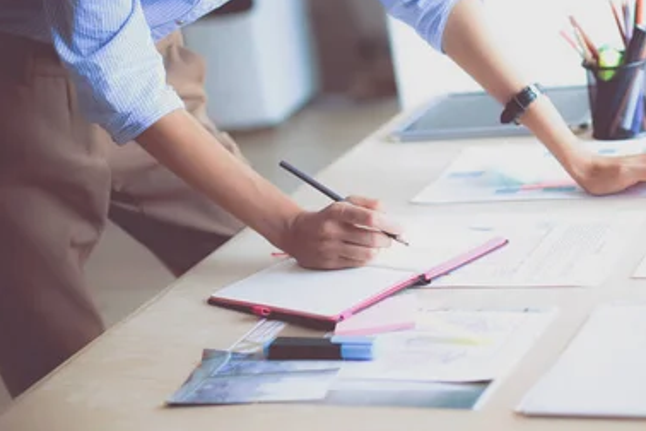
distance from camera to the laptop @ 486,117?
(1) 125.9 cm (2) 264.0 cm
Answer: 2
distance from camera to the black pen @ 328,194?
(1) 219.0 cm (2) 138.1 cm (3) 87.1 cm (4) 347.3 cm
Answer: 1
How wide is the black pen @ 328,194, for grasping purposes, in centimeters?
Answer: 0.7 cm.
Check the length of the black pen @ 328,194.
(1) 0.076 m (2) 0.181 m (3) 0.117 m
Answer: 2
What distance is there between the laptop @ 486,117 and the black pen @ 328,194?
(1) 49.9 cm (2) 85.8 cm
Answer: 1
